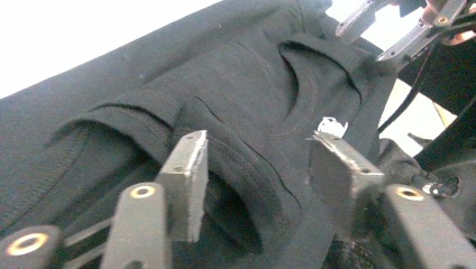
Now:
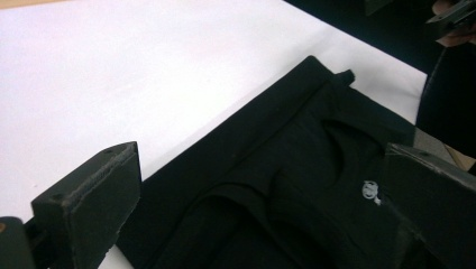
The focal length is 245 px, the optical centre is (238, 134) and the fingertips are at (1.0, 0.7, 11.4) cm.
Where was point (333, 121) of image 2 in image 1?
[292, 43]
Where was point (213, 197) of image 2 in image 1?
[84, 122]
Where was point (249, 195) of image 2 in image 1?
[142, 122]
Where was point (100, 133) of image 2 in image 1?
out of view
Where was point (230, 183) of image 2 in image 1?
[117, 105]
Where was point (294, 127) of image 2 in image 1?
[236, 46]
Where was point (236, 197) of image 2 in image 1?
[118, 123]
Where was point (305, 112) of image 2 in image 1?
[256, 31]
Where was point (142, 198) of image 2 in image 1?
out of view
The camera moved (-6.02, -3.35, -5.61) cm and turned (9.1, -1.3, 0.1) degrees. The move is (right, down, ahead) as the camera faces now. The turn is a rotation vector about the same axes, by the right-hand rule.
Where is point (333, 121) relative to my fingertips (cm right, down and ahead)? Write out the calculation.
Match in image 1: (292, 43)
Lens distortion: small
Corrected for the turn = (292, 43) rotated by (-9.1, 1.3, -0.1) degrees = (295, 85)
Disparity in x = 295 - 333 = -38 px
Pixels from centre = 295 - 238 = 57 px
Depth = (focal length * move right - pixels from centre * move ahead) / disparity = (245 * (-6.02) - 57 * (-5.61)) / (-38) = (-1474.9 - (-319.77)) / (-38) = -1155.13 / (-38) = 30.4 cm
Right of the camera ≈ 11.9 cm
Down from the camera ≈ -1.6 cm
From the fingertips = (right, down, depth) - fingertips = (11.9, -1.6, 30.4) - (1.0, 0.7, 11.4) = (10.9, -2.3, 19.0) cm
If I closed now, would that point be between the fingertips? no
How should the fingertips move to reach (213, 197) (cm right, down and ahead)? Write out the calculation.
Match in image 1: (84, 122)
Lens distortion: small
Corrected for the turn = (84, 122) rotated by (-9.1, 1.3, -0.1) degrees = (91, 161)
Disparity in x = 91 - 213 = -122 px
Pixels from centre = 91 - 238 = -147 px
Depth = (focal length * move right - pixels from centre * move ahead) / disparity = (245 * (-6.02) - (-147) * (-5.61)) / (-122) = (-1474.9 - 824.67) / (-122) = -2299.57 / (-122) = 18.8 cm
Right of the camera = (x - centre x) * depth / focal length = (213 - 238) * 18.8 / 245 = -1.9 cm
Down from the camera = (y - centre y) * depth / focal length = (197 - 134) * 18.8 / 245 = 4.8 cm
From the fingertips = (right, down, depth) - fingertips = (-1.9, 4.8, 18.8) - (1.0, 0.7, 11.4) = (-2.9, 4.1, 7.4) cm
If I closed now, would that point be between the fingertips? no
